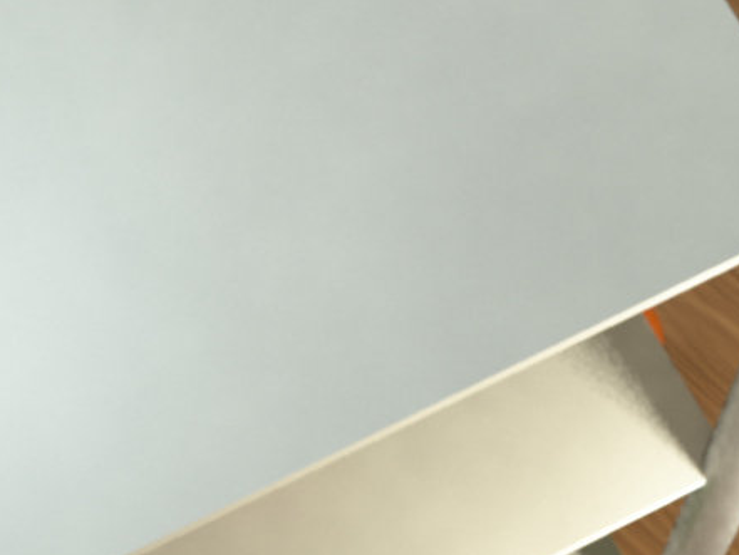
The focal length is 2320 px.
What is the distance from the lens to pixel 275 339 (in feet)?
1.798

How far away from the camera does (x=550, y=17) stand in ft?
1.909

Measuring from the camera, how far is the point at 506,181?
0.564m

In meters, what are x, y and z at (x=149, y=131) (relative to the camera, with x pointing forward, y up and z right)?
(0.570, 0.036, -0.054)

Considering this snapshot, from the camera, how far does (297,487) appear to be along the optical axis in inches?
29.39

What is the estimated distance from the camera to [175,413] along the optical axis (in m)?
0.541

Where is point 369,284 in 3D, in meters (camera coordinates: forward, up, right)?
(0.554, -0.002, 0.000)

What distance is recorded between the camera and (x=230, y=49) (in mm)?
578

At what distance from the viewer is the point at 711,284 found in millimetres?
1221

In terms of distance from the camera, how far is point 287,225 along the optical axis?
0.560m

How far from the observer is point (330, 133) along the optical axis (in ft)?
1.868
